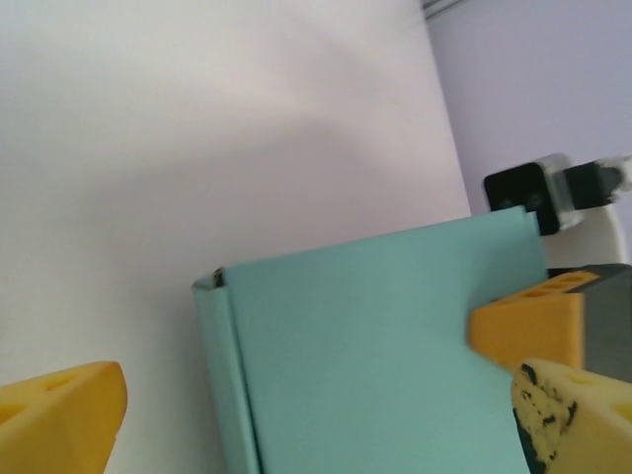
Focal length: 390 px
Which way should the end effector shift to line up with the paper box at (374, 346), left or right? right
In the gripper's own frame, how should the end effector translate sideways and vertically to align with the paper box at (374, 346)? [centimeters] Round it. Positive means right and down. (2, 2)
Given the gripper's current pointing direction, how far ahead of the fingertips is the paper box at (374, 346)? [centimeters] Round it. 3
